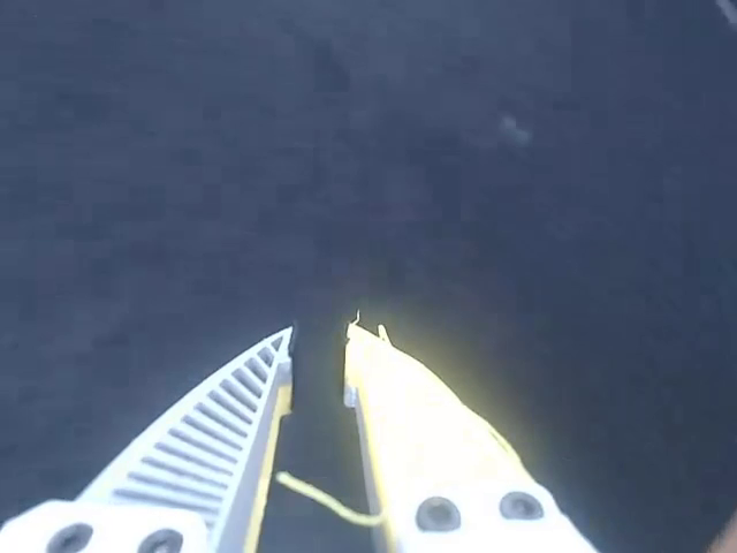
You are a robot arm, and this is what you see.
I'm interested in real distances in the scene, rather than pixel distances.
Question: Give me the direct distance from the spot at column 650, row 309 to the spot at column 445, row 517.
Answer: ~19.8 cm

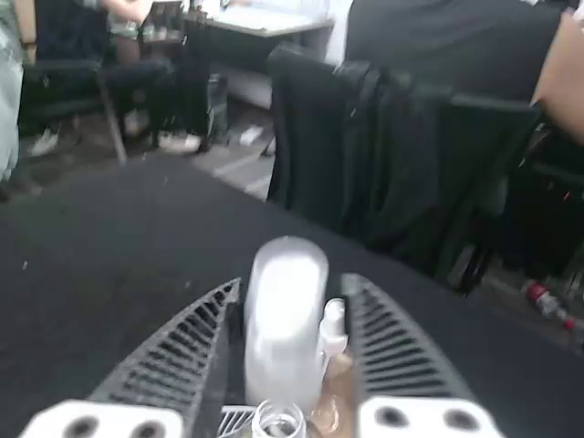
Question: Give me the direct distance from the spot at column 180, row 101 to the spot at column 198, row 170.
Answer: ~153.5 cm

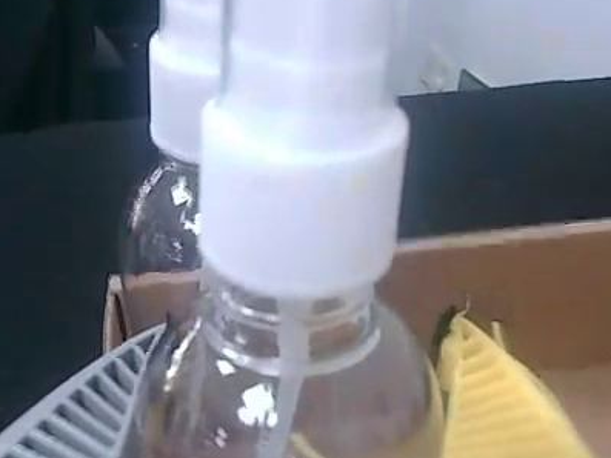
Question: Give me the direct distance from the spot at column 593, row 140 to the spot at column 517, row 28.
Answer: ~84.0 cm

